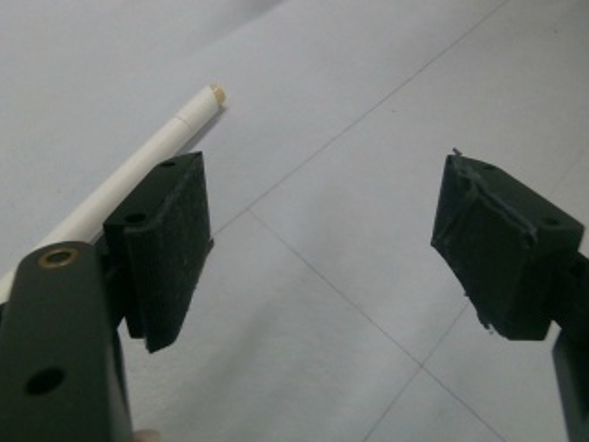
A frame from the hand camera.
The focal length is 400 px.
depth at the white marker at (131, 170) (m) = 0.169
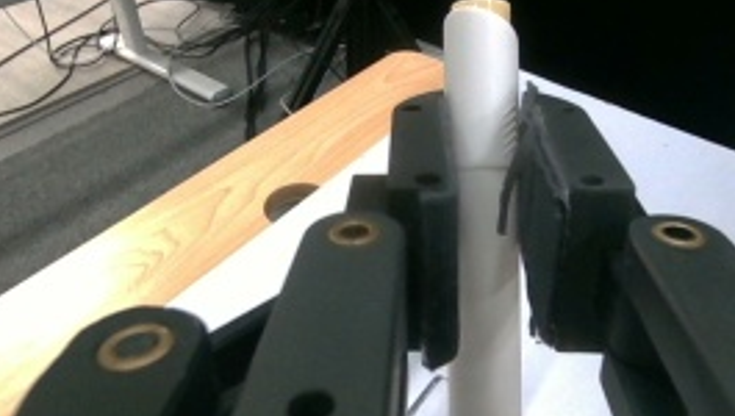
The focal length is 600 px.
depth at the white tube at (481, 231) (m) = 0.100
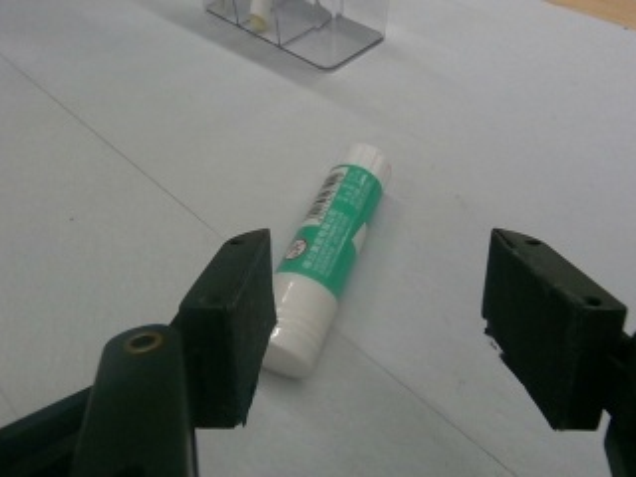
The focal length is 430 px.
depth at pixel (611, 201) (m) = 0.192
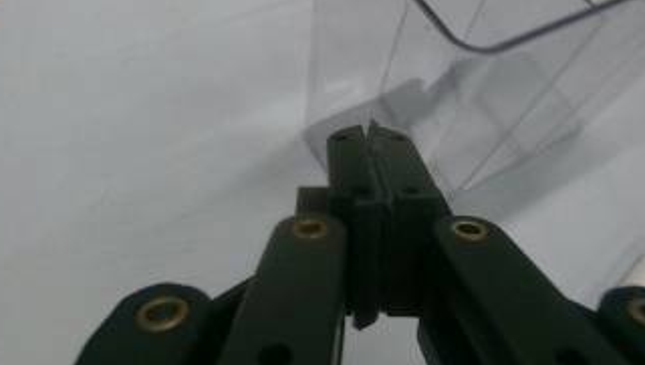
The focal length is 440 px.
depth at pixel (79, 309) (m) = 0.149
